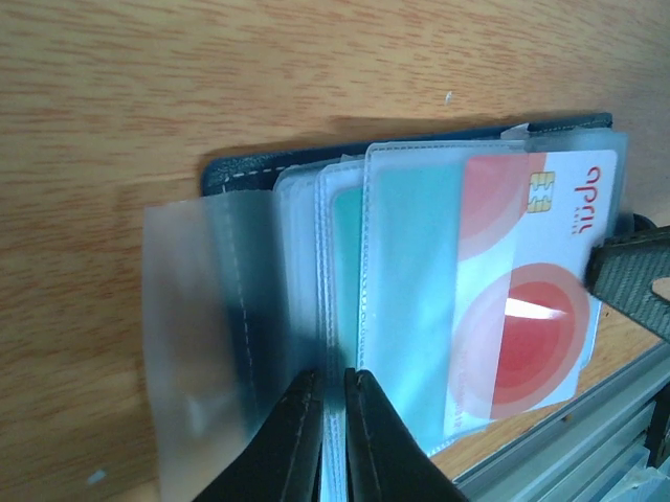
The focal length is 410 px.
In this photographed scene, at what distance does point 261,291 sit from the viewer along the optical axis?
0.084 meters

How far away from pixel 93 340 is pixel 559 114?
0.151 meters

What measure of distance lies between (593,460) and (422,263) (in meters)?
0.255

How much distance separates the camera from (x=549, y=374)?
133 mm

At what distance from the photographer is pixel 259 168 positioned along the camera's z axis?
0.080m

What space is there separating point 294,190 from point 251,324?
0.097ft

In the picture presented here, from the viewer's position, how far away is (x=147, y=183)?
7.1 cm

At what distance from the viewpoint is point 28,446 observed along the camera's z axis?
7.1cm

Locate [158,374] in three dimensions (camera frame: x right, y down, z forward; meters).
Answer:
(-0.034, 0.025, 0.081)

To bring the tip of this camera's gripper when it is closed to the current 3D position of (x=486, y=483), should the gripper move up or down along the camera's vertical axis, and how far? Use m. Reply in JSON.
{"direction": "down", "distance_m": 0.084}

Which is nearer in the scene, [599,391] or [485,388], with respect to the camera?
[485,388]

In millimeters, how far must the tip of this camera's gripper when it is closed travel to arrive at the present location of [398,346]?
19

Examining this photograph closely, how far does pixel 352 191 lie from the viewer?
82mm

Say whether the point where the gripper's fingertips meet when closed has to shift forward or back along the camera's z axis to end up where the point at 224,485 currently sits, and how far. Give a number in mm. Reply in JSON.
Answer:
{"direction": "back", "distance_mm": 43}

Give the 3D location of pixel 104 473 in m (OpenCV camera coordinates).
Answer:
(-0.045, 0.044, 0.080)

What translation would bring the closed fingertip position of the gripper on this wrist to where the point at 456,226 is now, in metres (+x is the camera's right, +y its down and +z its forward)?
(0.030, -0.039, 0.004)

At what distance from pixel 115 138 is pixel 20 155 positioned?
0.044 ft

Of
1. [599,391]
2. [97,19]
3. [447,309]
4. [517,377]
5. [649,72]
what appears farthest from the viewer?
[599,391]

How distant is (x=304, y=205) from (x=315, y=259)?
0.011 meters

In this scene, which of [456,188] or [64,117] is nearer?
[64,117]

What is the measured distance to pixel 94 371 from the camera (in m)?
0.074

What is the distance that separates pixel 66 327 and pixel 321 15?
0.075 meters

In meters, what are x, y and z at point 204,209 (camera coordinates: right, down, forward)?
(-0.024, -0.007, 0.076)

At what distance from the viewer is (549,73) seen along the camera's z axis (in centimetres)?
13.0

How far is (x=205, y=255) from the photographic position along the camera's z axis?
0.257 feet

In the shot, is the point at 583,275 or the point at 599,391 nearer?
the point at 583,275

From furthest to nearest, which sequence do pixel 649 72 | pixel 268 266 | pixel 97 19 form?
1. pixel 649 72
2. pixel 268 266
3. pixel 97 19
